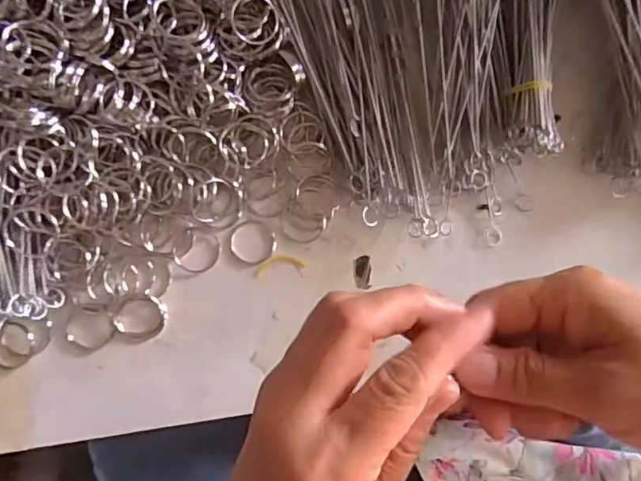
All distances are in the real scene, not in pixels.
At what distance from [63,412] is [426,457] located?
0.650ft

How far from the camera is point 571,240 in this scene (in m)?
0.294

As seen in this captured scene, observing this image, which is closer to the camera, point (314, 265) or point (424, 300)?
point (424, 300)

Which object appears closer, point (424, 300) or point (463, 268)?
point (424, 300)

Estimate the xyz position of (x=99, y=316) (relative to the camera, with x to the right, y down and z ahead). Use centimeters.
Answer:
(-11.3, 3.9, 29.8)

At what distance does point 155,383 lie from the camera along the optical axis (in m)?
0.299

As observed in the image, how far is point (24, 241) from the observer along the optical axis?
282 mm

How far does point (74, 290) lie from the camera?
0.977ft

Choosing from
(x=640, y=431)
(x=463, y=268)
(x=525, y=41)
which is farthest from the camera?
(x=463, y=268)

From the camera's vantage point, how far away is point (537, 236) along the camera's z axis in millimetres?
293

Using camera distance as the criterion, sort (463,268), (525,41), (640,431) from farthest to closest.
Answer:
(463,268)
(525,41)
(640,431)

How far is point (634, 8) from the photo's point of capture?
25.2 centimetres

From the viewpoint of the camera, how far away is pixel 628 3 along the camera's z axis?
0.251 metres

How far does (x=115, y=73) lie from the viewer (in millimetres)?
278

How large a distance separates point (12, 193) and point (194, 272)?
0.305 feet

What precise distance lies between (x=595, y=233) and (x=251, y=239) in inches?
7.79

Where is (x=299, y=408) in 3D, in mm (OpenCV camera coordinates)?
(-6, 56, 184)

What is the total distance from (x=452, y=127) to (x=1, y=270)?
23.4cm

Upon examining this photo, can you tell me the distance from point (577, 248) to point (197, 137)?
0.223 meters

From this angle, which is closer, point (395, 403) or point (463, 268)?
point (395, 403)

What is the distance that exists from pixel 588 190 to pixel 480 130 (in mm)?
77

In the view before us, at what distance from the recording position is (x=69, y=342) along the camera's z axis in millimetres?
297

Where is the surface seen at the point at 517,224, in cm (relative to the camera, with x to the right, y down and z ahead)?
(11.3, -0.9, 29.3)
